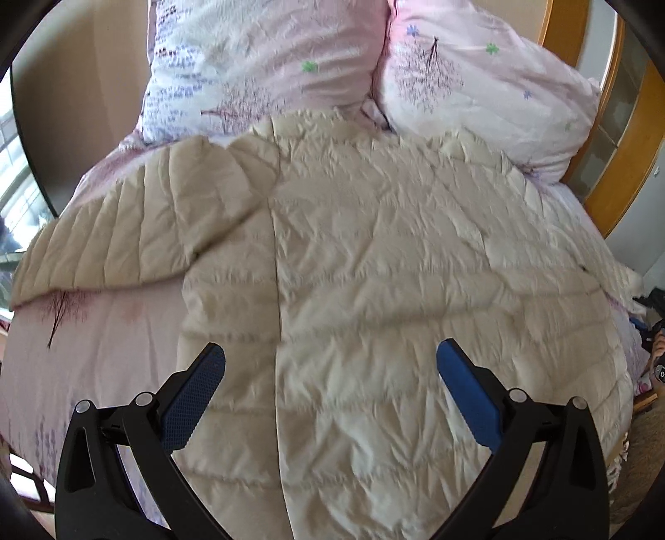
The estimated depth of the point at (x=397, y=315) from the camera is 17.0 centimetres.
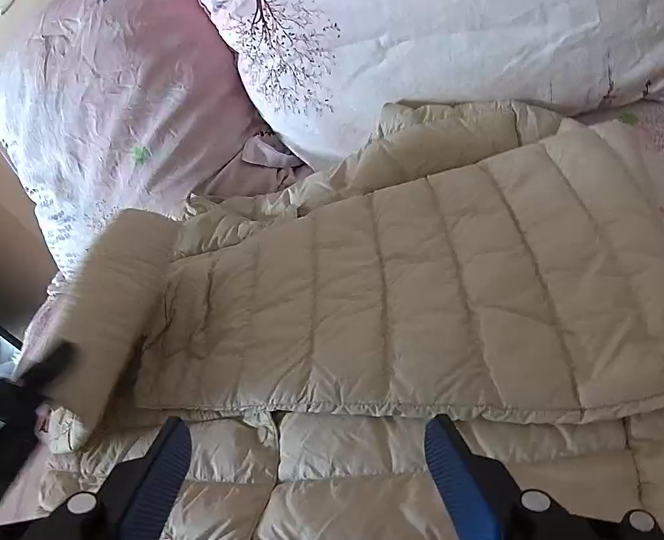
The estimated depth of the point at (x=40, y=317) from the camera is 53.7 centimetres.
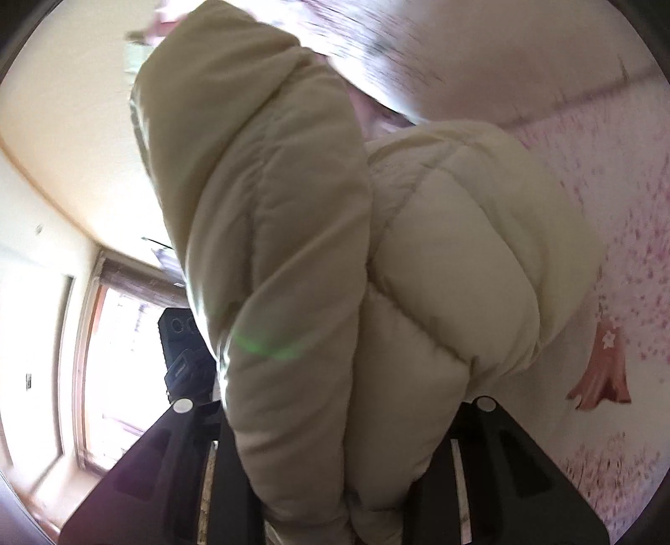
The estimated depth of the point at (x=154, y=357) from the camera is 283.1 centimetres.
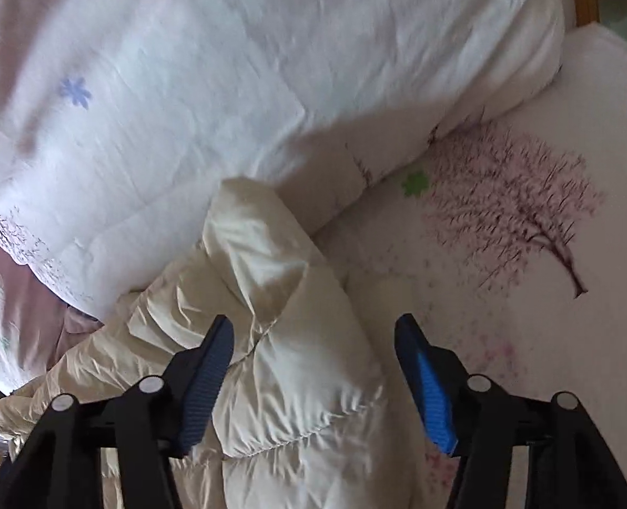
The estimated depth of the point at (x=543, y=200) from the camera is 15.7 centimetres.
